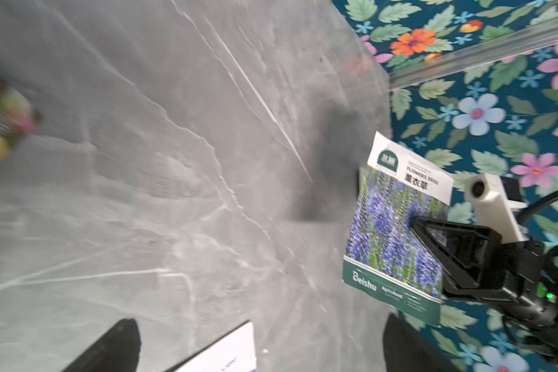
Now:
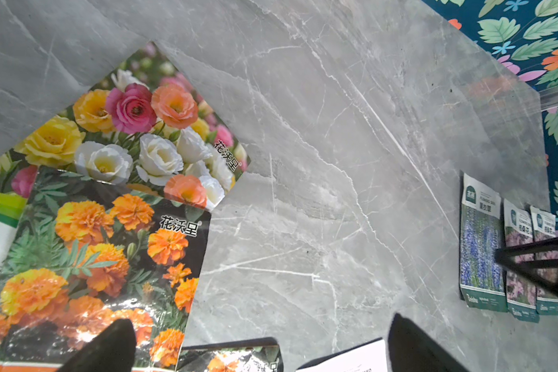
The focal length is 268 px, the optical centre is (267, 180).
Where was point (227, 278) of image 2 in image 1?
[0, 303]
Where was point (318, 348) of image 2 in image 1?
[170, 356]
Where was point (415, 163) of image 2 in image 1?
[286, 131]
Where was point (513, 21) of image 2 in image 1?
[372, 1]
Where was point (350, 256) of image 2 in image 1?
[212, 239]
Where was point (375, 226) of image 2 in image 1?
[243, 200]
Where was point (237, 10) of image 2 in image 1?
out of view
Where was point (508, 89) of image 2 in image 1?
[367, 68]
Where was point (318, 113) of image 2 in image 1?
[164, 60]
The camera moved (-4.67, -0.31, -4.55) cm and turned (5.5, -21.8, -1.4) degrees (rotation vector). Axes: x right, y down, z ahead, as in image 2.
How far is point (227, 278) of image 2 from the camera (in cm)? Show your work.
Match in image 1: (0, 303)
Lens distortion: small, but non-square pixels can throw off triangulation
Estimated depth ≈ 21.5 cm
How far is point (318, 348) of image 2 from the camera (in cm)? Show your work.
Match in image 1: (170, 356)
Lens distortion: small, but non-square pixels can throw off triangulation
Estimated depth ≈ 24.6 cm
